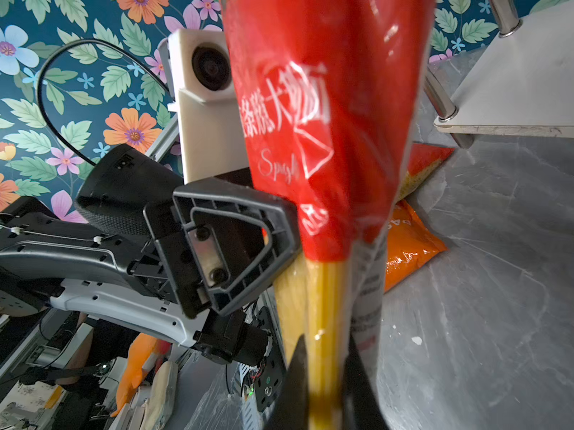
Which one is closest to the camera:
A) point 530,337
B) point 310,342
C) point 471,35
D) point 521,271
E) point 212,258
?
point 310,342

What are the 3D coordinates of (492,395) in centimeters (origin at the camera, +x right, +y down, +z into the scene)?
(19.1, 15.7, 20.1)

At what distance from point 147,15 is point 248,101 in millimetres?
696

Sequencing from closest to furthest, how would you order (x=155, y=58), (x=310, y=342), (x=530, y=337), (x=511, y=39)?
(x=310, y=342) < (x=530, y=337) < (x=511, y=39) < (x=155, y=58)

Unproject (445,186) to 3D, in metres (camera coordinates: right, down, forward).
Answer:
(0.257, -0.043, 0.355)

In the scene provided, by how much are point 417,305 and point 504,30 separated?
1.367 ft

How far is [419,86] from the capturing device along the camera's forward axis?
57mm

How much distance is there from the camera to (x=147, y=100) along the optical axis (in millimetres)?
626

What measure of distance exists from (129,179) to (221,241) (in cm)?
11.9

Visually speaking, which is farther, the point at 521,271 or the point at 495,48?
the point at 495,48

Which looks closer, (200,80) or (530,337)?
(200,80)

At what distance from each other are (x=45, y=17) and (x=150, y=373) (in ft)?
2.976

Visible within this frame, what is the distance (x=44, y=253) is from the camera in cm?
28.9

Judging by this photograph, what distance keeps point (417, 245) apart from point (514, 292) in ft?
0.361

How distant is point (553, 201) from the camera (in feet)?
0.744

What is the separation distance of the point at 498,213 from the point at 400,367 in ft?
0.719

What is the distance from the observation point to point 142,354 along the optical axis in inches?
33.58

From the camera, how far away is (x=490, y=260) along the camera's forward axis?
25.3 cm

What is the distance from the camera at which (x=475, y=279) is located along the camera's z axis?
258mm

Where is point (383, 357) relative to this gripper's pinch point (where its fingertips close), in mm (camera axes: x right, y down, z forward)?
(114, 127, 211)

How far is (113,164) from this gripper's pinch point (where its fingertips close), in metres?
0.192

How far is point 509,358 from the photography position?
7.97 inches

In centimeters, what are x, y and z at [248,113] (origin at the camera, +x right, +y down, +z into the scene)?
(-1.2, -3.1, 8.1)

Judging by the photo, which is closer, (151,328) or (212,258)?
(212,258)

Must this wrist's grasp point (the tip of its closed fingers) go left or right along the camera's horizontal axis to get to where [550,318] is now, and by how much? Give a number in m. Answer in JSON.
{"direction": "right", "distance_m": 0.229}

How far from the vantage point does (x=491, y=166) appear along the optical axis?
30.8 centimetres

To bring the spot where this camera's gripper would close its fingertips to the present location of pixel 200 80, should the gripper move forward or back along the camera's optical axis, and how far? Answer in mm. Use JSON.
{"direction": "forward", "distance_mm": 46}
